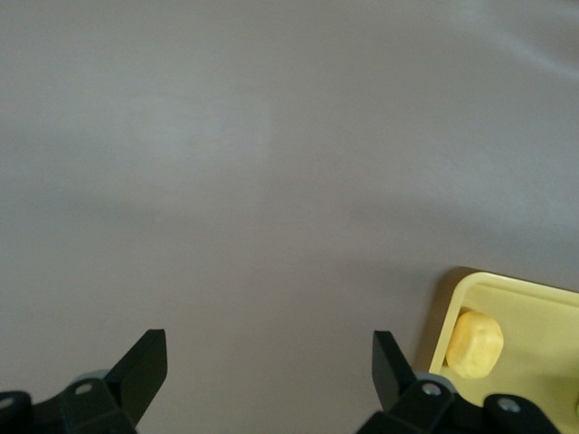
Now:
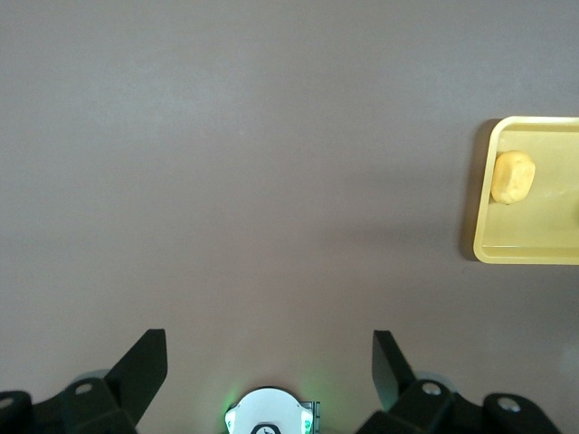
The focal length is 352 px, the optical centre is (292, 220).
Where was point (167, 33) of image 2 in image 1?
[90, 86]
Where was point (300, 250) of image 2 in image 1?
[199, 369]
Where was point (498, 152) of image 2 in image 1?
[463, 308]
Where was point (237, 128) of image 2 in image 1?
[149, 210]
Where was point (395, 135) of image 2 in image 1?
[338, 259]
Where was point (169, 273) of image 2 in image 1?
[39, 357]
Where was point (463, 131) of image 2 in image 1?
[423, 273]
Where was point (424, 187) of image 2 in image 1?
[364, 329]
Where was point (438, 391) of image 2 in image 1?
on the gripper
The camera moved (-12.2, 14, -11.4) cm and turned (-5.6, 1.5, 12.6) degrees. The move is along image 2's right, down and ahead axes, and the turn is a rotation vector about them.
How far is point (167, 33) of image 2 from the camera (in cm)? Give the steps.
In image 1: (90, 86)
Lens distortion: small
Without the rotation = (90, 86) rotated by (5.6, -1.5, -12.6) degrees = (40, 95)
Disparity in x = 40 - 167 = -127 px
Pixels from centre = 40 - 292 = -252 px
Depth = (focal length * move right - pixels from centre * move ahead) / disparity = (352 * (-12.2) - (-252) * (-11.4)) / (-127) = (-4294.4 - 2872.8) / (-127) = -7167.2 / (-127) = 56.4 cm
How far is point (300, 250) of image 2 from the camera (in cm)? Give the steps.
In image 1: (199, 369)
Lens distortion: small
Without the rotation = (199, 369) rotated by (5.6, -1.5, -12.6) degrees = (223, 348)
Disparity in y = 348 - 250 = 98 px
Pixels from centre = 348 - 220 = 128 px
Depth = (focal length * move down - pixels from centre * move ahead) / disparity = (352 * 14 - 128 * (-11.4)) / 98 = (4928 - (-1459.2)) / 98 = 6387.2 / 98 = 65.2 cm
